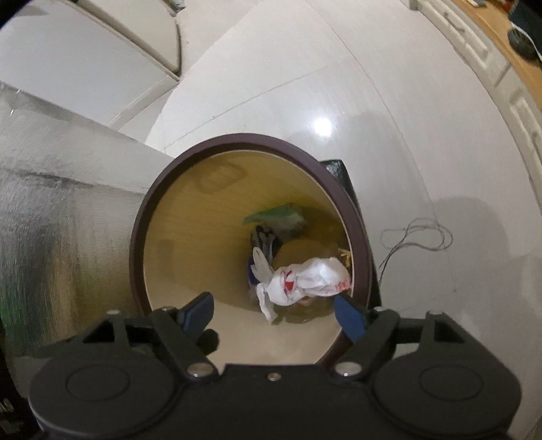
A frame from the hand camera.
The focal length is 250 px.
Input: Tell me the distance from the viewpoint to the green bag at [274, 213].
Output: About 39.7 centimetres.
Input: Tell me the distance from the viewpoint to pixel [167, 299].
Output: About 28.4 centimetres.
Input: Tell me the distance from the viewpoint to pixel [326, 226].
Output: About 38.8 centimetres.
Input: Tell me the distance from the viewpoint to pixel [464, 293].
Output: About 56.1 centimetres.
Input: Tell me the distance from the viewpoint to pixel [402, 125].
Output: About 63.6 centimetres.
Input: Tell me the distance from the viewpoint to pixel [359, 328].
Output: About 9.6 centimetres.
